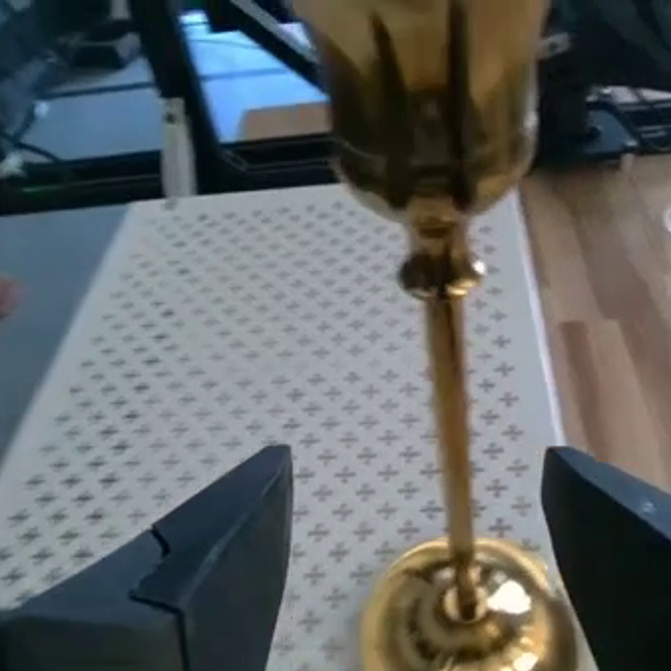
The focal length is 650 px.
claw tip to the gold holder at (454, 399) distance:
0.013 m.
